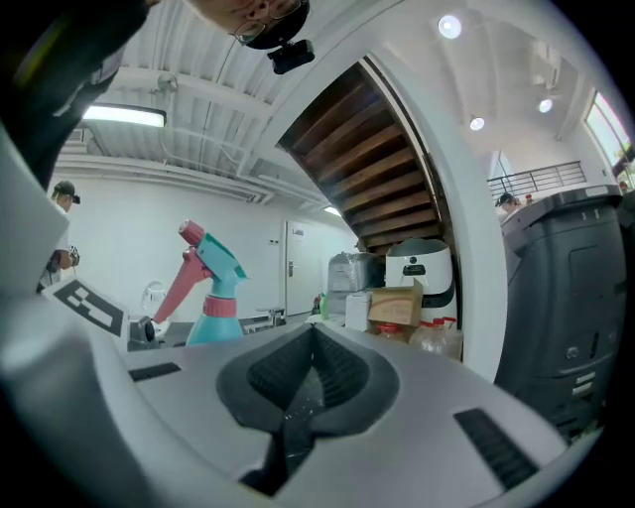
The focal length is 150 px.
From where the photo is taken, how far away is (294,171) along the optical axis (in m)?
2.114

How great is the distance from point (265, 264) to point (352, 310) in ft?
7.058

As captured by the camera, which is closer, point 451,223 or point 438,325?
point 438,325

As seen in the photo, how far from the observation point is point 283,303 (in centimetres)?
287.8

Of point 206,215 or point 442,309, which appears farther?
point 206,215

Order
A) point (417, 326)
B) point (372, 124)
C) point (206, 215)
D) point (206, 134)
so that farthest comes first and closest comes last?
point (206, 215)
point (206, 134)
point (372, 124)
point (417, 326)

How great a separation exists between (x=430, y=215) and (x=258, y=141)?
7.633ft

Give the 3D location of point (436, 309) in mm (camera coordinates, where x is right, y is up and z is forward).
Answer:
(826, -407, 837)

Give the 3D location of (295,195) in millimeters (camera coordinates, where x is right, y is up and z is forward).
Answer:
(-467, 1157, 3034)

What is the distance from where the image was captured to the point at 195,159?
1.784 m

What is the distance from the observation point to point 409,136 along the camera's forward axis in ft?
3.495

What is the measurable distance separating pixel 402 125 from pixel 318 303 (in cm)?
280.7

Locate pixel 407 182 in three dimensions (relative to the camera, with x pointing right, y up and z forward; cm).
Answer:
(102.8, 78.3, 146.7)

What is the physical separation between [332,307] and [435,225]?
178.4 centimetres

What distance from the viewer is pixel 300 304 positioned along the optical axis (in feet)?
10.257

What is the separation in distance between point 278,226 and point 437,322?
9.811ft

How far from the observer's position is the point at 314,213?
3775 millimetres

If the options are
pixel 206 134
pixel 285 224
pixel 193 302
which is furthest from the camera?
pixel 285 224

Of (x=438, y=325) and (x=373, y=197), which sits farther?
(x=373, y=197)

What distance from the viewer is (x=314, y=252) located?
3583 millimetres

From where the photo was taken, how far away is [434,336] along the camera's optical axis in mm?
586

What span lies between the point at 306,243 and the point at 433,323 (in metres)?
3.033

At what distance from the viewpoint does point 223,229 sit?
2.334 meters
